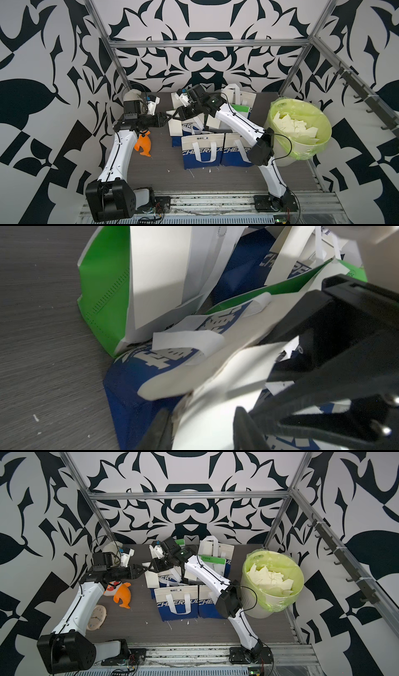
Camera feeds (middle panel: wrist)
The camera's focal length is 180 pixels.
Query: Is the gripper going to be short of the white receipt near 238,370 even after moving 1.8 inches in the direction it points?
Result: no
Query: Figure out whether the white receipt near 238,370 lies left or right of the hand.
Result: right
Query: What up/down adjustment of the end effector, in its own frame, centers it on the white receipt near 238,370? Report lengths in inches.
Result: 0.2 inches up
